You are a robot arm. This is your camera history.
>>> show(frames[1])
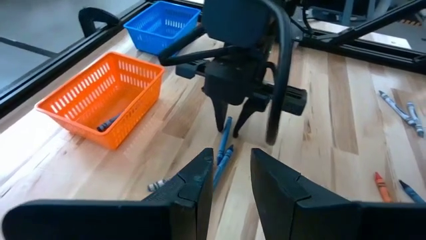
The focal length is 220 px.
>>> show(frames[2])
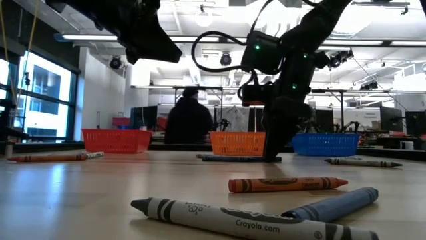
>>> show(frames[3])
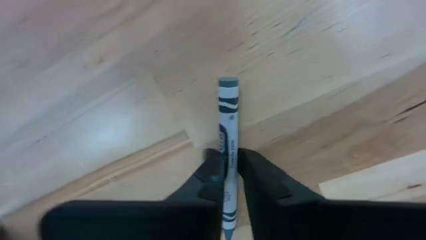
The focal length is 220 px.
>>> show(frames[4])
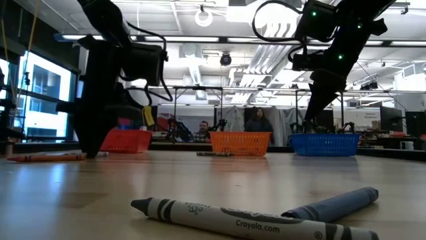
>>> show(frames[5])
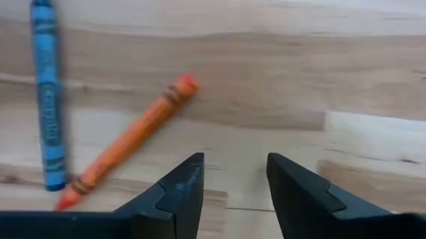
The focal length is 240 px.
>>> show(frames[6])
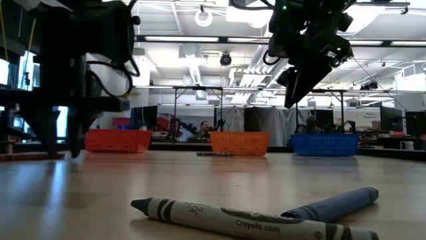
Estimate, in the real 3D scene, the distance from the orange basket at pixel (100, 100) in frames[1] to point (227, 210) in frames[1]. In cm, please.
27.5 cm.
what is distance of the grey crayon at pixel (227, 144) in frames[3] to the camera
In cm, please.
8.5 cm.
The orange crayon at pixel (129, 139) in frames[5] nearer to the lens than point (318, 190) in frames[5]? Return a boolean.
False
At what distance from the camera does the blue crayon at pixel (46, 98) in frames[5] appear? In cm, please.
11.1 cm.
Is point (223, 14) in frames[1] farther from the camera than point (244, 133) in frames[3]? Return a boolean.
True
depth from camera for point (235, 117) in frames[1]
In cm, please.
37.0 cm.
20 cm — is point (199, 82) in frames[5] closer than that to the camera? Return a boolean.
True
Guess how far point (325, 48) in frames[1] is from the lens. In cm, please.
53.2 cm.
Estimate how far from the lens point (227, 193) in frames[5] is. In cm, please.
11.6 cm.
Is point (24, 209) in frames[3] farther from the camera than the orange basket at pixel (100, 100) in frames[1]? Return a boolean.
False
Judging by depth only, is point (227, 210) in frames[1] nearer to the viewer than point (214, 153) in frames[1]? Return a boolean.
True
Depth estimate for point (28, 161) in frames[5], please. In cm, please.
12.1 cm.
